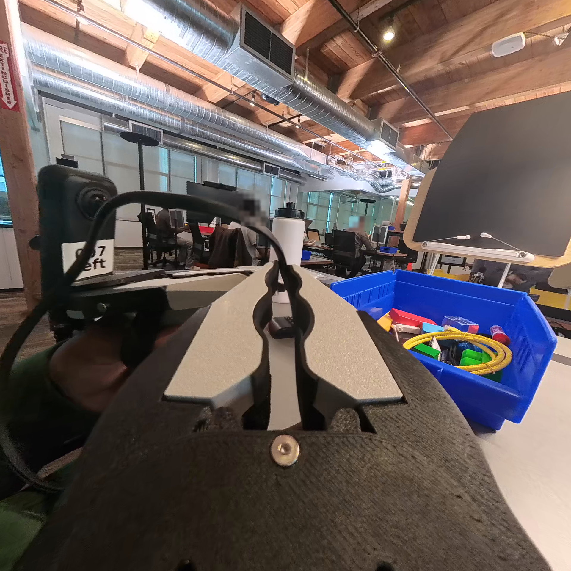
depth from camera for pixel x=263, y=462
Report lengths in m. 0.05 m
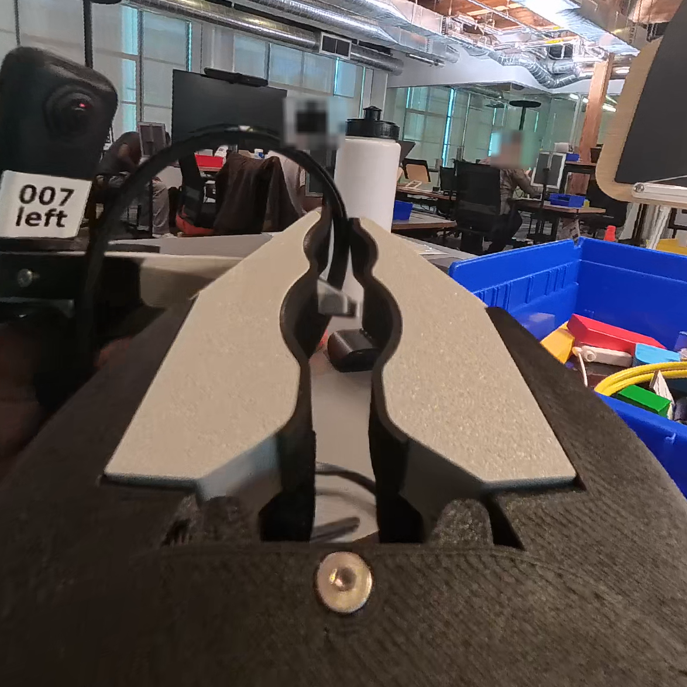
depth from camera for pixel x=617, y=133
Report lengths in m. 0.62 m
